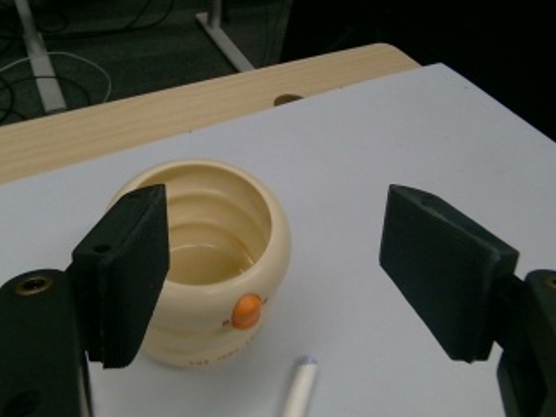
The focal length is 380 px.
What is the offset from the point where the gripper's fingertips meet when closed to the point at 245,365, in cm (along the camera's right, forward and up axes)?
(-2.4, 13.7, -10.2)

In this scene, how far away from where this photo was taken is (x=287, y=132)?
1.309 ft

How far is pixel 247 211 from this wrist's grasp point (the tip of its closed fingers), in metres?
0.120

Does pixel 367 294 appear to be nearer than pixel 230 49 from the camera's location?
Yes

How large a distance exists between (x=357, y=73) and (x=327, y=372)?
414mm

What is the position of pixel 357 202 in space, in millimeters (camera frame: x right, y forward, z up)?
(73, 357, 6)

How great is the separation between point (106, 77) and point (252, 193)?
53.32 inches

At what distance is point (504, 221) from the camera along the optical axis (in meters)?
0.378

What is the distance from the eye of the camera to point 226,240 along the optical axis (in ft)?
0.825

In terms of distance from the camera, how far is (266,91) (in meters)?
0.473

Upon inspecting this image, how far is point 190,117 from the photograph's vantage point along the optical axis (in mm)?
417

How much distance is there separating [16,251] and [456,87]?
0.535 m

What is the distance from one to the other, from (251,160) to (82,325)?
305 mm

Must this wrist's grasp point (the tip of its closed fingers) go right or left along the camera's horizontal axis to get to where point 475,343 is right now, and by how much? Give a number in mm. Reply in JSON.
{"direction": "right", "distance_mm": 38}

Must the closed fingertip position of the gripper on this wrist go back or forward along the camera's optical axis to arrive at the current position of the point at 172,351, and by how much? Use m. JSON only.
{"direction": "forward", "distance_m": 0.100}

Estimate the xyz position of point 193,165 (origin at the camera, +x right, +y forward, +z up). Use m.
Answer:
(-0.051, 0.222, 0.025)

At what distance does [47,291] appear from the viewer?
0.213 feet

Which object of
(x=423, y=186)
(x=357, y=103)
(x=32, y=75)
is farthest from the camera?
(x=32, y=75)

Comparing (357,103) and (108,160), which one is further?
(357,103)

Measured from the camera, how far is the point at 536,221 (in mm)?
386

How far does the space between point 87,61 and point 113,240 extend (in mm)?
1575

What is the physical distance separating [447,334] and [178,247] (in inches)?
7.86

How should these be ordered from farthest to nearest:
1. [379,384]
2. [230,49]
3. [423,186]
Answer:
1. [230,49]
2. [423,186]
3. [379,384]

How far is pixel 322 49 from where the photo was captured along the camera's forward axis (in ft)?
3.997

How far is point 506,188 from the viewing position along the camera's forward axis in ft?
1.341

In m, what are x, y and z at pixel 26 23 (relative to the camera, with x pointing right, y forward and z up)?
(-0.869, 1.238, 0.641)

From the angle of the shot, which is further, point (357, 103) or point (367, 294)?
point (357, 103)
